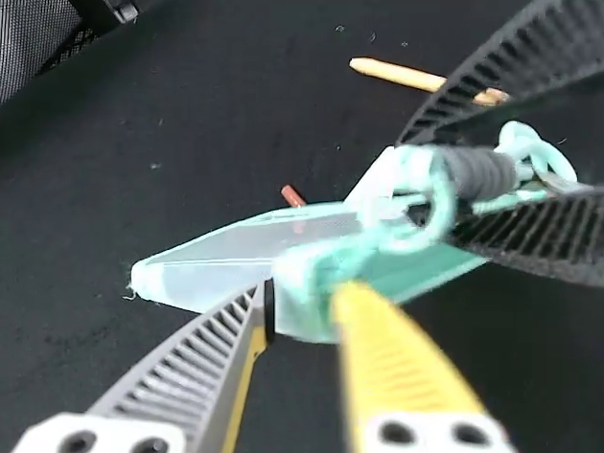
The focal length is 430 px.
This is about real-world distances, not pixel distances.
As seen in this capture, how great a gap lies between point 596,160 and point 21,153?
1.621 ft

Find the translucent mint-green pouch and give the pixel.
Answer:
[236,250]

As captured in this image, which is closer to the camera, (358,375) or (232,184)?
(358,375)

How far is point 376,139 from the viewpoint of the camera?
351 mm

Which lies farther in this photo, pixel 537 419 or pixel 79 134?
pixel 79 134

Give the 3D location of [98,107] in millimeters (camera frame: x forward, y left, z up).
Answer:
(419, 198, 115)

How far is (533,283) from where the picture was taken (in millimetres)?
296

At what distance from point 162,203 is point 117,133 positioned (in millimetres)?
93

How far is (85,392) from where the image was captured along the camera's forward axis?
1.078 ft

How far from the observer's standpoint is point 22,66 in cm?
49.4

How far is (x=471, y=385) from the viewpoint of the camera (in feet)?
0.93

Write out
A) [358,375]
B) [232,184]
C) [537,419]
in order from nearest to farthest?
[358,375] < [537,419] < [232,184]

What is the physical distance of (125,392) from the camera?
0.284 ft

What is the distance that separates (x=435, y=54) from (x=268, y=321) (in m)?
0.32

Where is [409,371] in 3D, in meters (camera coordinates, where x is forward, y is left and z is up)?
(0.093, -0.023, -0.030)

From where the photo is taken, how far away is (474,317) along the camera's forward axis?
0.969 feet

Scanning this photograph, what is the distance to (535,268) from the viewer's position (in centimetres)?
11.5

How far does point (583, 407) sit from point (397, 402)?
0.821ft
